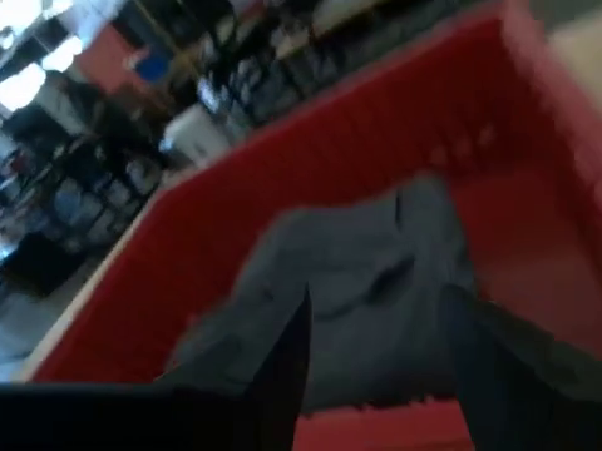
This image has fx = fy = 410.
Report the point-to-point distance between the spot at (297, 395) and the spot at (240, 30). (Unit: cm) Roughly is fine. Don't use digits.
two hundred sixty-eight centimetres

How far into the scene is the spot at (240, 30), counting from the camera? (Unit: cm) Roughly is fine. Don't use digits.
two hundred forty-six centimetres

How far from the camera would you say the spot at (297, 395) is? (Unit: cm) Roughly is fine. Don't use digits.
nine centimetres

